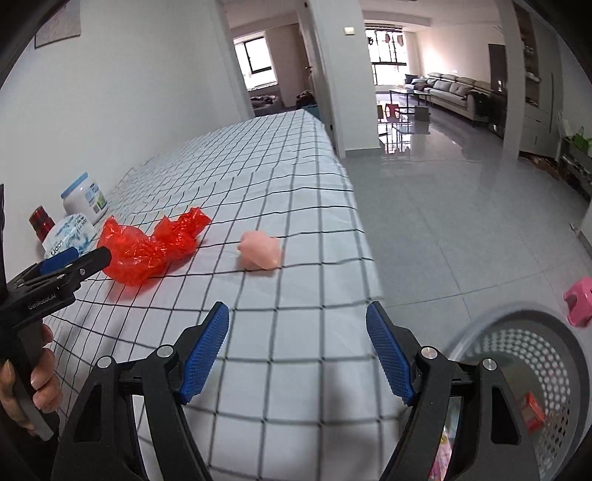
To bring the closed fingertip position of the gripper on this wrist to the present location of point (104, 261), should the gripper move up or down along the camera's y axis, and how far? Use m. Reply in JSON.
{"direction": "up", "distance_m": 0.029}

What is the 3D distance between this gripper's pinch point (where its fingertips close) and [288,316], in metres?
0.056

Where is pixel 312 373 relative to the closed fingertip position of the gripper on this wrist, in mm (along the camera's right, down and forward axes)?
(10, 49, 15)

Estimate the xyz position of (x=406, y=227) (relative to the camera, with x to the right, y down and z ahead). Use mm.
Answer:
(665, -152, 1265)

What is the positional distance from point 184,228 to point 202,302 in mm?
94

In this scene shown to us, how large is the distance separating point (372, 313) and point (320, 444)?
94mm

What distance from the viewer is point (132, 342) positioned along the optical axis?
0.185 meters

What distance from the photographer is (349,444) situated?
10.2cm

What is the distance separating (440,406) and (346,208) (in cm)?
25.1

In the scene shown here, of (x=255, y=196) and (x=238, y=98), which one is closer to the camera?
(x=255, y=196)

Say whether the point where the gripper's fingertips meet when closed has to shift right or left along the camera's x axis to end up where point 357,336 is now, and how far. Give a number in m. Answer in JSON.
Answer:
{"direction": "right", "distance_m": 0.044}

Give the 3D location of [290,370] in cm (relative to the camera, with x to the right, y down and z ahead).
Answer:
(-0.4, 8.5, 14.9)

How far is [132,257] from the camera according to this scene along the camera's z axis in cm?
21.1

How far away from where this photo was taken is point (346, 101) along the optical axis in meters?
1.702

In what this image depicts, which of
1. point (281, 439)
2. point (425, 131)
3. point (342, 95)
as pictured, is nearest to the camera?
point (281, 439)

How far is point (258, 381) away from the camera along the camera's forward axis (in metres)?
0.146

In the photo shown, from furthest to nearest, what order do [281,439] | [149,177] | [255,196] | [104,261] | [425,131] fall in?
[425,131] > [149,177] > [255,196] > [104,261] > [281,439]

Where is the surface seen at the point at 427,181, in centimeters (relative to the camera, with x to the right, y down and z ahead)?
(106.8, -57.9, 157.7)

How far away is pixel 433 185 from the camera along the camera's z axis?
5.016 feet

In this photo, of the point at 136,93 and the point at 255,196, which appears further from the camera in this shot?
the point at 136,93

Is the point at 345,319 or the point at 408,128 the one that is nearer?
the point at 345,319

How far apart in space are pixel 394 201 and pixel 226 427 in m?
1.602

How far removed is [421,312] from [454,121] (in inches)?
153.81

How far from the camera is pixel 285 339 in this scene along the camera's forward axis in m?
0.168

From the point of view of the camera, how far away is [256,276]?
220 mm

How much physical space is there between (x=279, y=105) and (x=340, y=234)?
4497 millimetres

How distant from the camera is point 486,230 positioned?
1.101 meters
